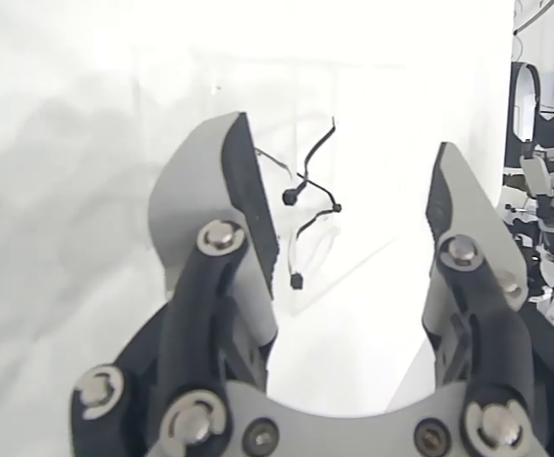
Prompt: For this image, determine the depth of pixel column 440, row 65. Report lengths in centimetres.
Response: approx. 32.1 cm

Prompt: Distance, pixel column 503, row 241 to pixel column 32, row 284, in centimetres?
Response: approx. 12.5 cm

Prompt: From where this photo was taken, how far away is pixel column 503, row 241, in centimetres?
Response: approx. 9.1 cm

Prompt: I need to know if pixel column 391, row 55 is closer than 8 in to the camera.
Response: no

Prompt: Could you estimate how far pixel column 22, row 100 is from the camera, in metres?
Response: approx. 0.110 m

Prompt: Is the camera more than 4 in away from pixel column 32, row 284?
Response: yes

